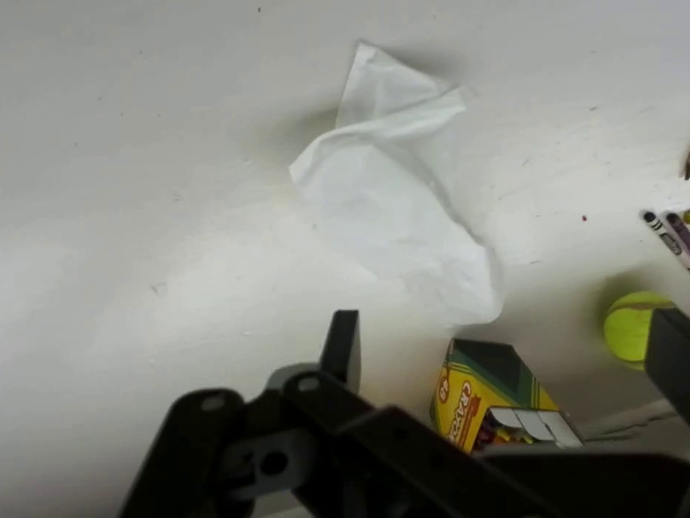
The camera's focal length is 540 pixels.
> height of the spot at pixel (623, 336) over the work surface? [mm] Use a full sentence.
Measured up from the work surface, the spot at pixel (623, 336) is at 42 mm.
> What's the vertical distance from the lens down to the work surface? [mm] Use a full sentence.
The camera is 357 mm above the work surface.
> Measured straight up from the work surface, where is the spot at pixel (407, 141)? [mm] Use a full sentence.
The spot at pixel (407, 141) is 25 mm above the work surface.
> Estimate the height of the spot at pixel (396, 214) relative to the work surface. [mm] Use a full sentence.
The spot at pixel (396, 214) is 42 mm above the work surface.
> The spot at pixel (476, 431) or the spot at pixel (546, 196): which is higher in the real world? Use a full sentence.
Of the spot at pixel (476, 431) and the spot at pixel (546, 196), the spot at pixel (476, 431) is higher.
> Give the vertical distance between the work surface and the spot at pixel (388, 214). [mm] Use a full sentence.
Measured up from the work surface, the spot at pixel (388, 214) is at 40 mm.
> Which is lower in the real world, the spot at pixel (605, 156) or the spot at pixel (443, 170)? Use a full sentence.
The one that's lower is the spot at pixel (605, 156).
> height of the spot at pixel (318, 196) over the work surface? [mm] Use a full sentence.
The spot at pixel (318, 196) is 24 mm above the work surface.
